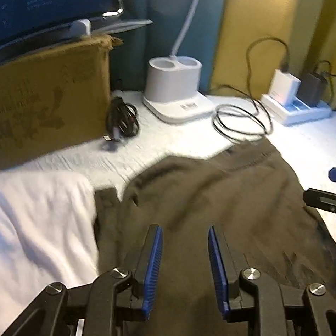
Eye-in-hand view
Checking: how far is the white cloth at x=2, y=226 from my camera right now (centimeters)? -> 13.4 centimeters
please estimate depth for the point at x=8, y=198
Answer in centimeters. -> 14.9 centimeters
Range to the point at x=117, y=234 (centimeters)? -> 15.6 centimeters
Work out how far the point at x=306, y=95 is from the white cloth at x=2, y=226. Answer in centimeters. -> 51.4 centimeters
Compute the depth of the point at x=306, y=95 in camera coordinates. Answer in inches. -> 14.2 inches
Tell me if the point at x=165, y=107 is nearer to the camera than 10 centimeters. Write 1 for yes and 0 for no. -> 0
